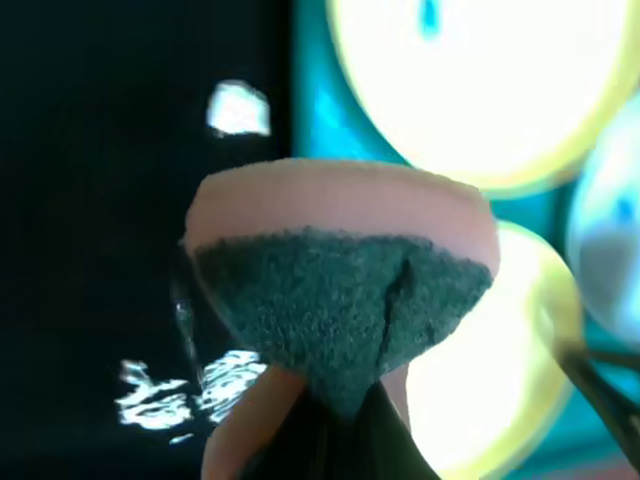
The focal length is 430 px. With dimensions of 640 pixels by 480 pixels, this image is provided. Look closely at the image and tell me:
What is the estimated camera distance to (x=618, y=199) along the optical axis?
0.27 m

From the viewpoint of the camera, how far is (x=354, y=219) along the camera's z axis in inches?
2.92

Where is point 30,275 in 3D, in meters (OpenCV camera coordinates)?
(-0.128, 0.016, 0.196)

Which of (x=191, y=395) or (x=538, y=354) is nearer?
(x=191, y=395)

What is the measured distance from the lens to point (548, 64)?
228 millimetres

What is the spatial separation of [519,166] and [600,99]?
0.06 m

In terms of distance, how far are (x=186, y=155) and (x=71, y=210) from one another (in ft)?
0.18

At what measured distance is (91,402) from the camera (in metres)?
0.22

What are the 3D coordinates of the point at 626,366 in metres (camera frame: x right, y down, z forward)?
(0.176, 0.073, 0.238)

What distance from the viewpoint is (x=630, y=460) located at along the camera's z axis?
0.22m

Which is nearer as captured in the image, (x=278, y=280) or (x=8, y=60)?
(x=278, y=280)

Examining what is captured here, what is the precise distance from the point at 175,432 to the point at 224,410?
0.03m

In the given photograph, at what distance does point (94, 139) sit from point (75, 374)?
0.370 ft

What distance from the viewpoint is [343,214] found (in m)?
0.07

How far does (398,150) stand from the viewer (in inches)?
8.52

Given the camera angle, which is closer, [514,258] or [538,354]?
[514,258]

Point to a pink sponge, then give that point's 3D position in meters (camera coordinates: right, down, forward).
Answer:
[342, 294], at (0.004, 0.009, 0.074)

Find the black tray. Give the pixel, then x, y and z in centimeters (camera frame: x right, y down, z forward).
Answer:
[180, 387], at (-7.2, 7.7, 22.9)

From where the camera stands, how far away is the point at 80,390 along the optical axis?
0.711ft
